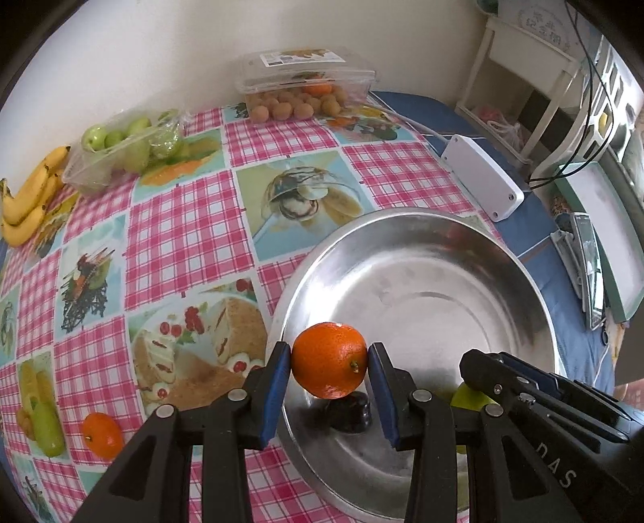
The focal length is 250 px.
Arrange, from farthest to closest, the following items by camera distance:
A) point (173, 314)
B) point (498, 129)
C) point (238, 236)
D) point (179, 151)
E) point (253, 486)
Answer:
1. point (498, 129)
2. point (179, 151)
3. point (238, 236)
4. point (173, 314)
5. point (253, 486)

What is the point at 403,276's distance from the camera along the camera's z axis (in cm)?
18.8

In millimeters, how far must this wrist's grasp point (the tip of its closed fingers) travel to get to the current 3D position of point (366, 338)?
45

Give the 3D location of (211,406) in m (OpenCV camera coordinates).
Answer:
(-0.038, 0.041, 0.068)

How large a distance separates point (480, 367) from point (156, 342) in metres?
0.22

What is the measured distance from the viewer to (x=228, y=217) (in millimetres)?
199

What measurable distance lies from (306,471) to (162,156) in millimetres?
327

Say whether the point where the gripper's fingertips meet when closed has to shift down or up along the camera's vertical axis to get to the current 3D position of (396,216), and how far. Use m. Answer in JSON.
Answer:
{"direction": "up", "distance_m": 0.084}

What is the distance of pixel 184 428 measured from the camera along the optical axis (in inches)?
2.42

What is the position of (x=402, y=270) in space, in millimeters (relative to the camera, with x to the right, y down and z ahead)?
(60, -10, 189)

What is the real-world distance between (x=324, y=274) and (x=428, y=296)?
0.09 meters

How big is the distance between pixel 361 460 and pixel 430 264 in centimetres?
15.9

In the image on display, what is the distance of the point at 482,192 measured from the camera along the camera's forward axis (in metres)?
0.23

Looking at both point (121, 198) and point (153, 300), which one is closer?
point (153, 300)

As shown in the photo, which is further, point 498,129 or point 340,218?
point 498,129

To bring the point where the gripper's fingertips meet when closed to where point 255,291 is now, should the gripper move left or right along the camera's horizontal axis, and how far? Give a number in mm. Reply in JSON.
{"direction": "left", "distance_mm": 51}

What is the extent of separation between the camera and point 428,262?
0.637ft

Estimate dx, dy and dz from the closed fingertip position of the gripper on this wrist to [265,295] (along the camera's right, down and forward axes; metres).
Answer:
(-0.044, -0.026, 0.043)

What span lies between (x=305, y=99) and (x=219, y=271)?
252mm

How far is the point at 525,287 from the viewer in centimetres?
16.6

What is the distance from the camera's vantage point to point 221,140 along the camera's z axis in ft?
0.83

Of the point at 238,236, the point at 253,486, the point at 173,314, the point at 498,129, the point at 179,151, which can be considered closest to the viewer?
the point at 253,486

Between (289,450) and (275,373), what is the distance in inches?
2.02

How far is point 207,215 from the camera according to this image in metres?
0.20

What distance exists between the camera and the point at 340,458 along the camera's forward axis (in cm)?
12.3

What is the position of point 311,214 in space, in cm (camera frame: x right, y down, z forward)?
(-1.3, -6.0, 20.9)

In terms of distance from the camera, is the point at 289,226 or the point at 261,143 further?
the point at 261,143
